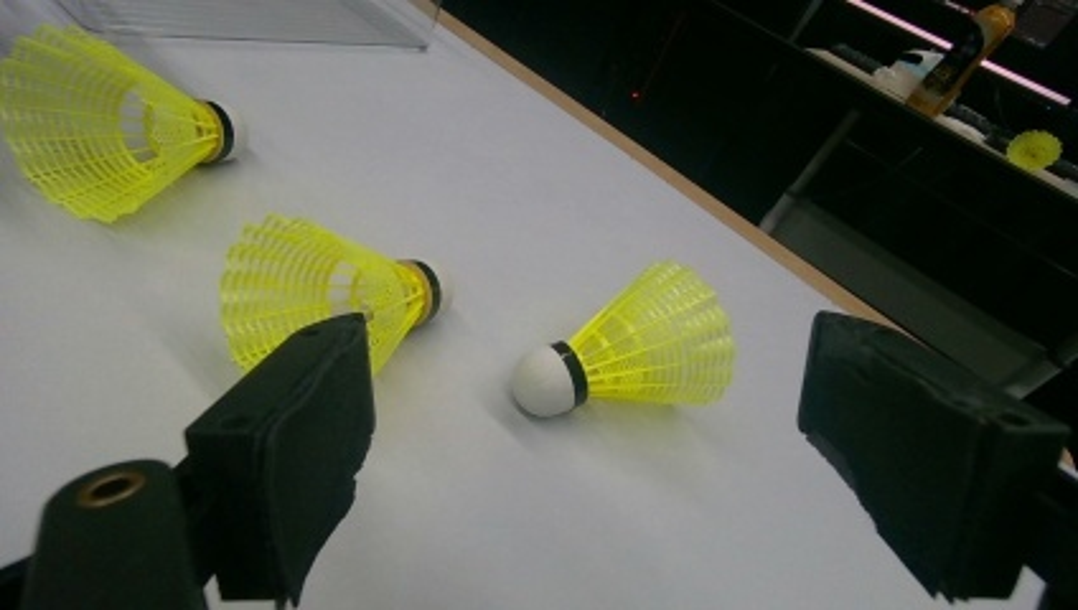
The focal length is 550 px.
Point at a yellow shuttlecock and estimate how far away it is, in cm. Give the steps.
Position in the image: (649, 354)
Edges: (551, 343), (729, 329)
Apparent span = sqrt((729 - 551)^2 + (343 - 329)^2) = 179 px
Real span: about 6.8 cm
Distance = focal length * real span / apparent span = 550 * 6.8 / 179 = 20.9 cm
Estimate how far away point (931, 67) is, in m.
1.07
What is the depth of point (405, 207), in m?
0.29
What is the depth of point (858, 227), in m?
1.57
